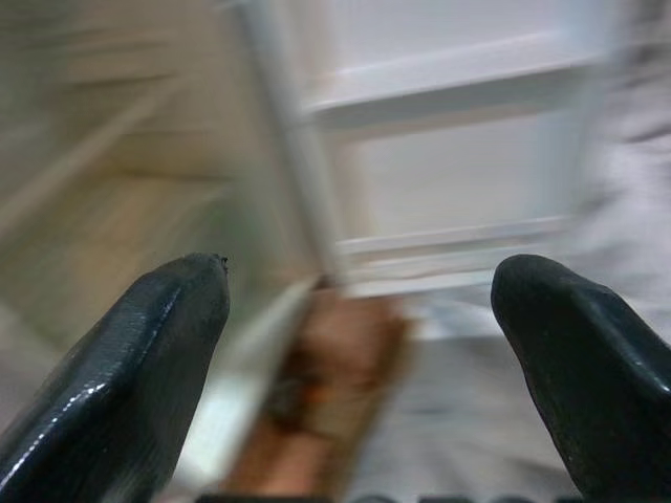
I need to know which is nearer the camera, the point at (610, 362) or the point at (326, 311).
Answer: point at (610, 362)
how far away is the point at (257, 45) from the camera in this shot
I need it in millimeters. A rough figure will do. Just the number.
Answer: 506
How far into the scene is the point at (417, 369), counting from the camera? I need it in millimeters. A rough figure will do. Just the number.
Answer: 904
